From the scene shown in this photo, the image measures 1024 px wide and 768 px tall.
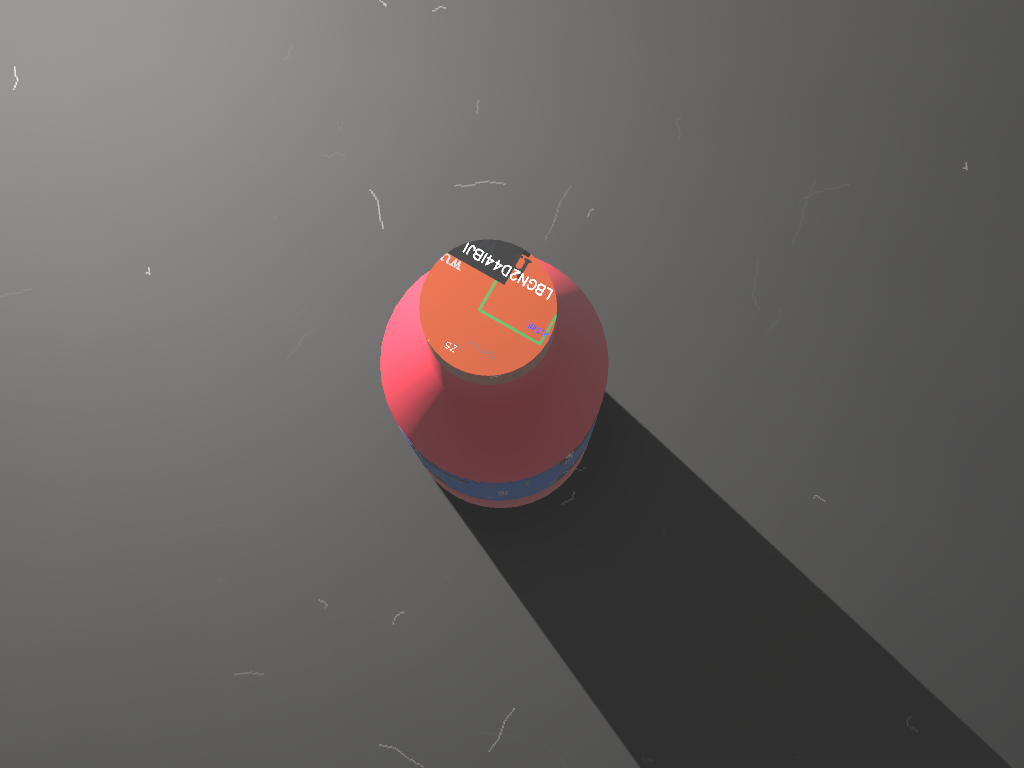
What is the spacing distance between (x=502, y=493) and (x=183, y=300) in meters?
0.147

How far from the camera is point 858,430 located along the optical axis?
67.1cm

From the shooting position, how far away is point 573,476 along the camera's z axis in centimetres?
67.0

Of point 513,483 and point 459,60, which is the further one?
point 459,60

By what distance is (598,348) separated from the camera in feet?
1.732

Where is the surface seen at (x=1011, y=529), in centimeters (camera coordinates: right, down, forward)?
(16.3, 4.8, 66.7)

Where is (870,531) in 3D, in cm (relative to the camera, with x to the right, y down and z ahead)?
(11.7, 4.8, 66.7)

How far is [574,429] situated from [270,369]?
0.582ft

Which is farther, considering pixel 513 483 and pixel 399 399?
pixel 513 483

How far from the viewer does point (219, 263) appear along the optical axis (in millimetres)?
679

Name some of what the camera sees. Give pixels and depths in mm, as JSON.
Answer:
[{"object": "bottle", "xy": [495, 373], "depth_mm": 441}]

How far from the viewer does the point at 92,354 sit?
26.60 inches

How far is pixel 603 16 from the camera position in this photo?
68.8cm

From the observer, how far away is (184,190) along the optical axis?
0.682m

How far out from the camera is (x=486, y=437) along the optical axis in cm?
51.0

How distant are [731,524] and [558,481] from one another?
67mm

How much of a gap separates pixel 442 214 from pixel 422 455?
14.6cm

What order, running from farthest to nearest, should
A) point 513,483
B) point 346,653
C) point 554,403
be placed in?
point 346,653, point 513,483, point 554,403
